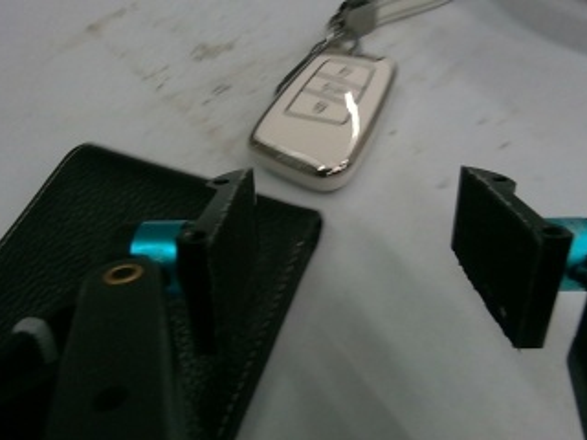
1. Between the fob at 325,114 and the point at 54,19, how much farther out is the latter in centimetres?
9.1 centimetres
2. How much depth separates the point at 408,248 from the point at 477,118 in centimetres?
2.5 centimetres
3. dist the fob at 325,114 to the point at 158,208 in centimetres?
6.8 centimetres
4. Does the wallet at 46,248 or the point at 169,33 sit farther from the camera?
The point at 169,33
